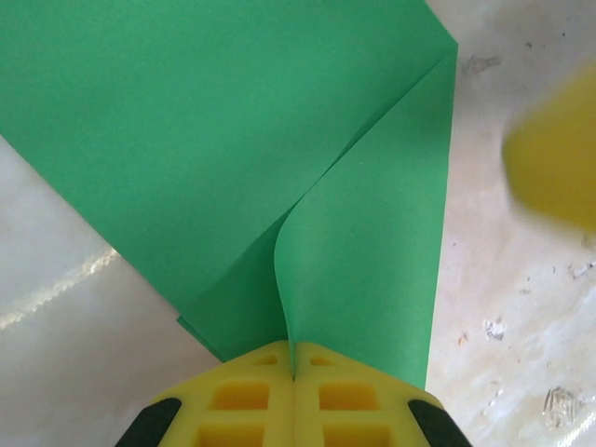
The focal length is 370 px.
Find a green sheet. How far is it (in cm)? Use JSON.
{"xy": [182, 120], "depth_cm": 8.2}
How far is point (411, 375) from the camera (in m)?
0.10
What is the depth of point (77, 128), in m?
0.08
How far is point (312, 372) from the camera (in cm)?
7.3
